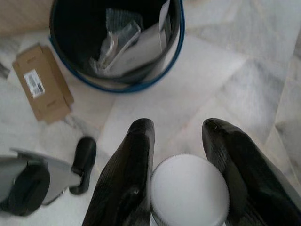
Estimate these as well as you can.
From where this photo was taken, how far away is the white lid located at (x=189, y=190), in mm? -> 64 mm
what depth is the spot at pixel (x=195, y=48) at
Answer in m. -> 0.693 m
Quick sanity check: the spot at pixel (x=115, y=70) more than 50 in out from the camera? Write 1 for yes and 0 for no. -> 0
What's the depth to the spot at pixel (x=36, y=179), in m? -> 0.334 m
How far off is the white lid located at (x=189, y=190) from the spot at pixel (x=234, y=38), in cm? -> 75.3 cm
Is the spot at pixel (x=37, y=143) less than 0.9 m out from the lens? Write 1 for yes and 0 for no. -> 1
